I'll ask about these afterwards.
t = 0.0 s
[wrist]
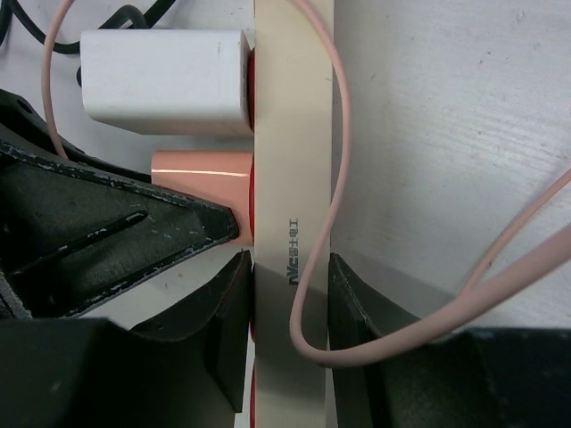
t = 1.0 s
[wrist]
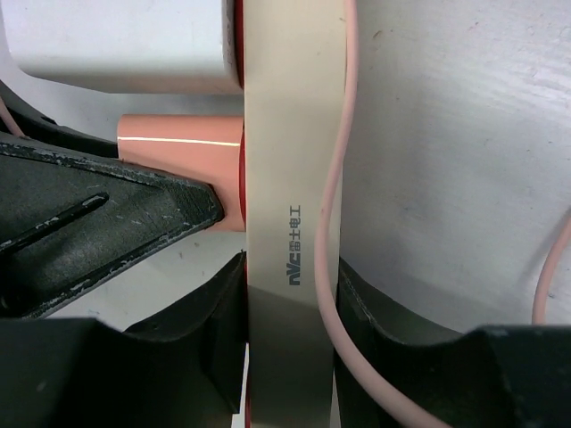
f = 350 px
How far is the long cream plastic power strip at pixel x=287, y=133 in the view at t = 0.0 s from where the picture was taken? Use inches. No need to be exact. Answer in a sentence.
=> The depth is 5 in.
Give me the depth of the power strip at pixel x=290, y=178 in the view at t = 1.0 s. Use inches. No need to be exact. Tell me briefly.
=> Somewhere near 4 in.
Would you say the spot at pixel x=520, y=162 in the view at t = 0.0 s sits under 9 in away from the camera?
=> yes
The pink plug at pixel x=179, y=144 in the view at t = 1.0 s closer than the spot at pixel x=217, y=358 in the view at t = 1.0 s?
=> no
